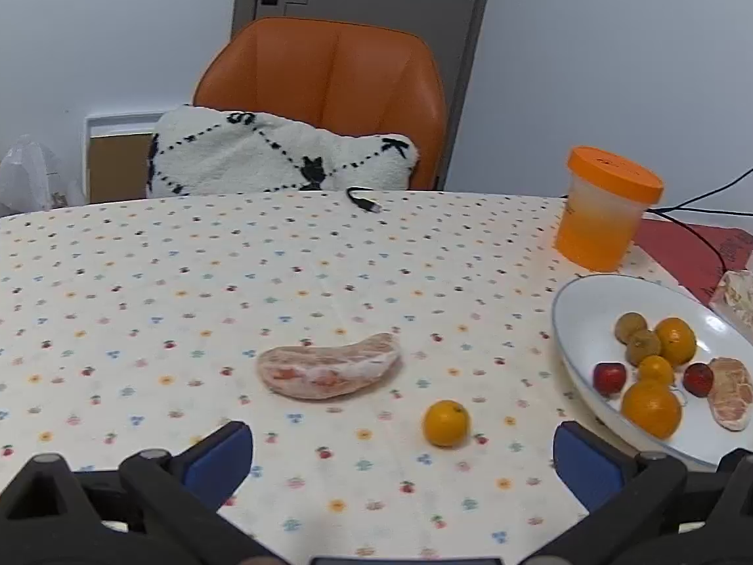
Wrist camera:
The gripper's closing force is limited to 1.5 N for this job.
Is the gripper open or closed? The gripper is open, with its two fingers spread wide apart.
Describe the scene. A robot gripper faces a table with a patterned cloth, where a pale, elongated segment-like item and a small round orange fruit lie in the middle. To the right are a white dish of assorted fruit and a translucent container with a lid. Behind the table is a chair with a fluffy black-and-white cloth in front of its backrest.
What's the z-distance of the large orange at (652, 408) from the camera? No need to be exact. It's about 257 mm away.
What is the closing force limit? 1.5 N
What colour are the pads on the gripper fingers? The pads are dark blue.
